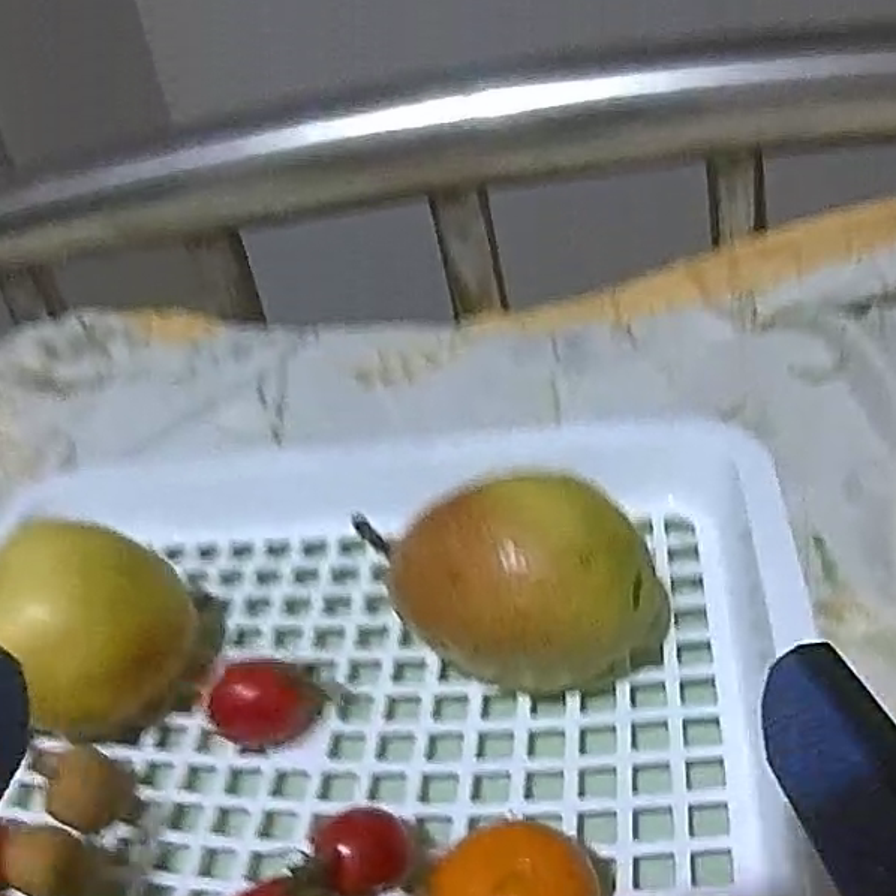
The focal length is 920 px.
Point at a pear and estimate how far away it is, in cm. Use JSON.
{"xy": [529, 580], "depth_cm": 24.6}
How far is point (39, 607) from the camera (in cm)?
26.9
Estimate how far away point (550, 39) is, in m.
1.39
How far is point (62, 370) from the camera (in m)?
0.50
